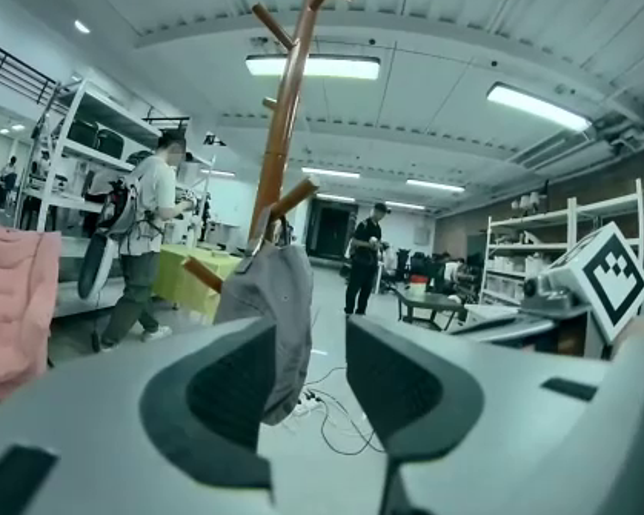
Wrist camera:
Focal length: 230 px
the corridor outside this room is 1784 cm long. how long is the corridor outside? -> the corridor outside is 1784 cm long.
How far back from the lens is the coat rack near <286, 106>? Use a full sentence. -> The distance from the camera to the coat rack near <286, 106> comes out to 0.27 meters.
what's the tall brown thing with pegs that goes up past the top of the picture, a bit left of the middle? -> it's a wooden coat rack.
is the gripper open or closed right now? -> it's open
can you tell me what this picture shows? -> a gripper's view of a workshop-like room, with a grey fabric item hanging on a wooden stand in front, two people standing further back, and shelves along both sides.
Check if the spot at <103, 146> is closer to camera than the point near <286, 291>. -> no
